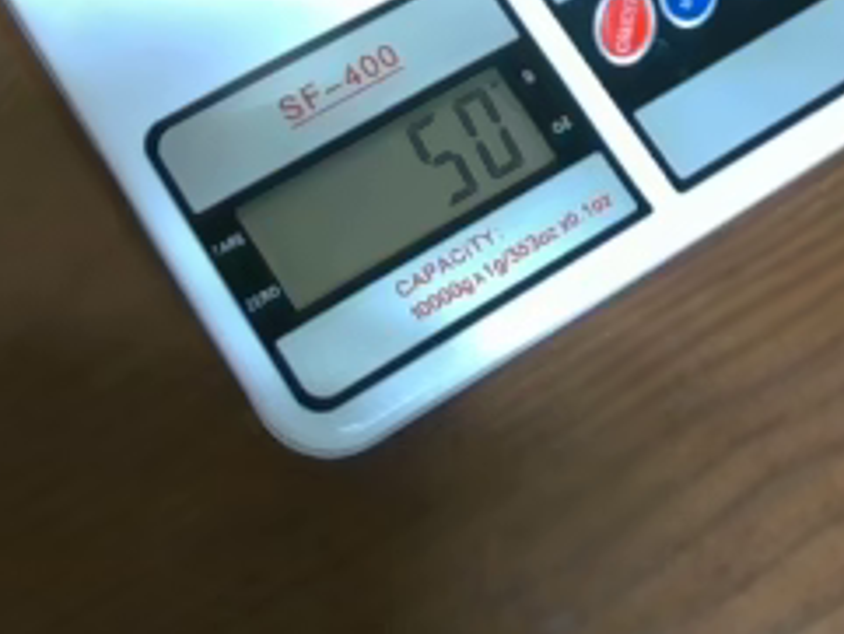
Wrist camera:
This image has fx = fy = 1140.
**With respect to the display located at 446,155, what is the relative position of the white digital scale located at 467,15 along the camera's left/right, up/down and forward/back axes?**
4 mm right / 25 mm up / 7 mm forward

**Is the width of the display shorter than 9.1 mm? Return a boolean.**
False

